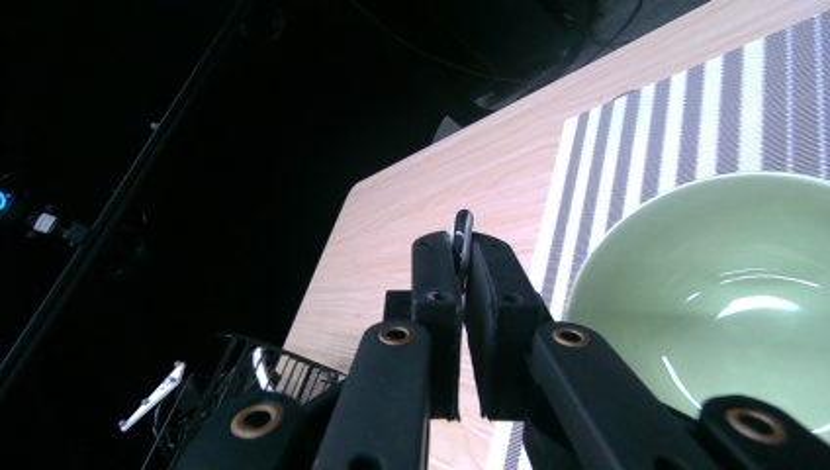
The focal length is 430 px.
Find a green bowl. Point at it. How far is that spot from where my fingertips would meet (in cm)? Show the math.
Where the fingertips would meet: pixel (448, 259), depth ≈ 11.2 cm
Green bowl: pixel (729, 294), depth ≈ 20.7 cm
Ahead = object depth − fingertip depth = 20.7 − 11.2 = 9.5 cm
Right of the fingertips ≈ 14.5 cm
Down from the fingertips ≈ 2.3 cm
Distance = √(ahead² + right² + down²) = √(9.5² + 14.5² + 2.3²) = 17.5 cm
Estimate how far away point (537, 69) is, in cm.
154.9
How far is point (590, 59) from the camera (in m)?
1.44
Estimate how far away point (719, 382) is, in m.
0.20
